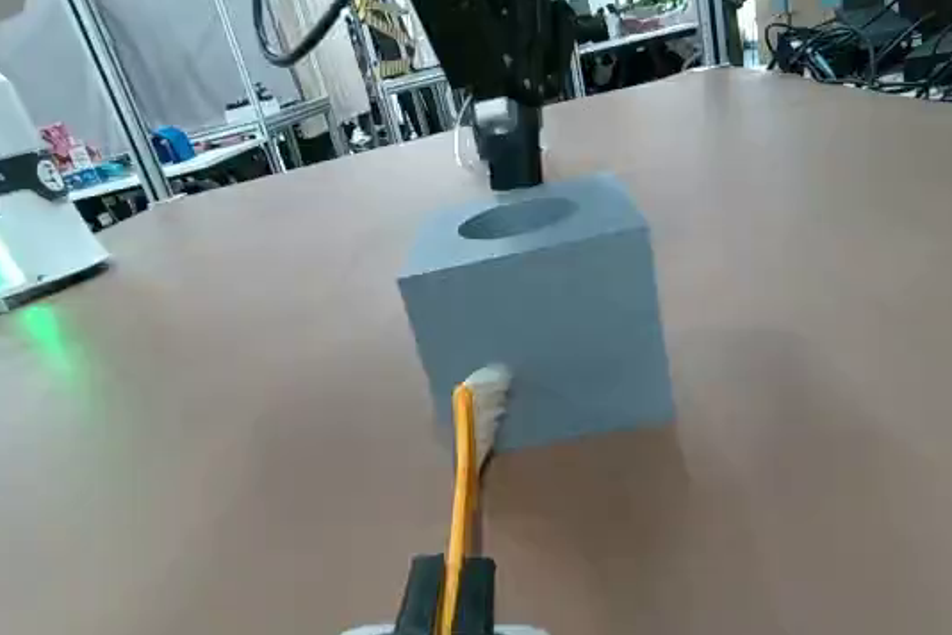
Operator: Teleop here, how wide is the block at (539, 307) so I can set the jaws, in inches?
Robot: 3.5
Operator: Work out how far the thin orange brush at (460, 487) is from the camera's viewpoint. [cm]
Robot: 16.2
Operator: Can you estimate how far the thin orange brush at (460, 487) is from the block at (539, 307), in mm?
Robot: 99
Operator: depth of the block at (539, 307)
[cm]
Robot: 24.5
